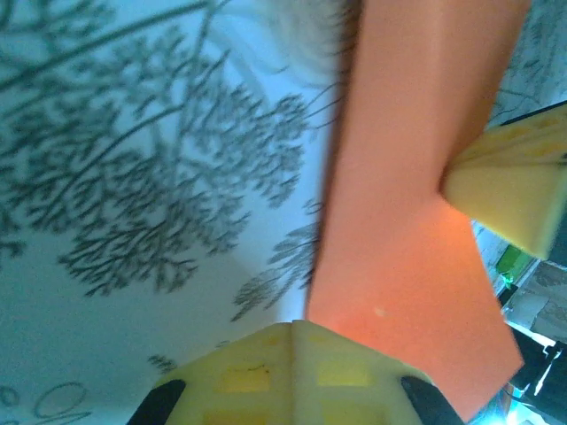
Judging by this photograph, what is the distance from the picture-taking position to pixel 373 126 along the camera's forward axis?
0.281ft

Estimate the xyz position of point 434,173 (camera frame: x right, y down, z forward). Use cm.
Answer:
(5.3, -1.4, 12.2)

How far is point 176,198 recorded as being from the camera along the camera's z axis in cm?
5.7

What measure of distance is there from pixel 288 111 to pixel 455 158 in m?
0.091

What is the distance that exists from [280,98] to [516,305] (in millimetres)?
696

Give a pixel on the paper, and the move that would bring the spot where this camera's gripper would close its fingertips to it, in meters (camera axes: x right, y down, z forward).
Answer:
(407, 177), offset (0.037, -0.046, 0.016)

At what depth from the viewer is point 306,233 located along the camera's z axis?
8.7cm

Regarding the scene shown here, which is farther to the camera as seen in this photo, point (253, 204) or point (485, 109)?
point (485, 109)

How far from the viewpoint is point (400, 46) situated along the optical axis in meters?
0.079

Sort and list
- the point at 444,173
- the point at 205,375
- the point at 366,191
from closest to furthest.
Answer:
the point at 205,375, the point at 366,191, the point at 444,173

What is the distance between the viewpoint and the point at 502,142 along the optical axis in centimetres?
12.6

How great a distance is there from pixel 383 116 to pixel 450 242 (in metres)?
0.094

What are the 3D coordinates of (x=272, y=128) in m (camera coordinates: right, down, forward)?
(-0.003, -0.016, 0.064)

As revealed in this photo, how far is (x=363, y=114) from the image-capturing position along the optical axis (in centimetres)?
8.1

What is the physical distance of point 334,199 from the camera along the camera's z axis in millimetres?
88

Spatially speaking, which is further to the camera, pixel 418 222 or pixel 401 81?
pixel 418 222

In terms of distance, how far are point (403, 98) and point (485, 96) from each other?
5.7 cm

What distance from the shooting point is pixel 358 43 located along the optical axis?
0.228 feet
